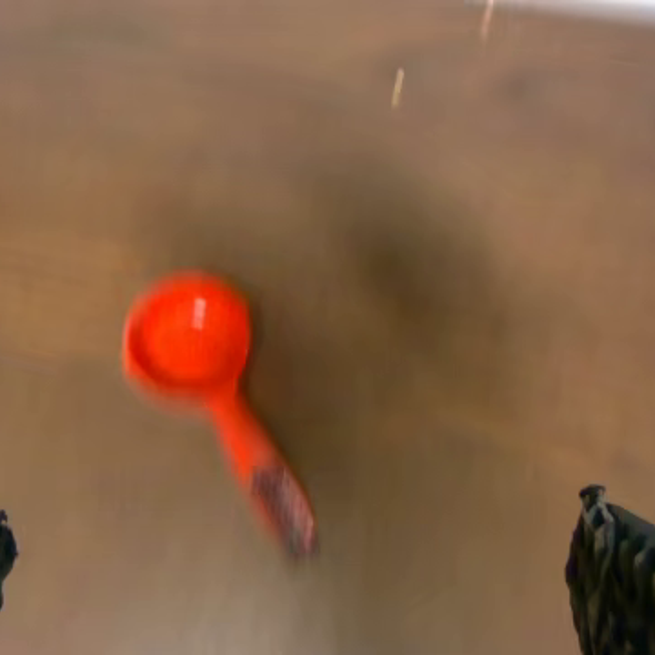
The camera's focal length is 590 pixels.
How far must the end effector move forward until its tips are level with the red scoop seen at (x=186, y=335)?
215 mm more.
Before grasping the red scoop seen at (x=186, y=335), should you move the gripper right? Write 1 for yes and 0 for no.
0
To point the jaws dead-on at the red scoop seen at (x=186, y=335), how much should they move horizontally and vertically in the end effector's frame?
You'd move 58 mm to the left and 73 mm down.
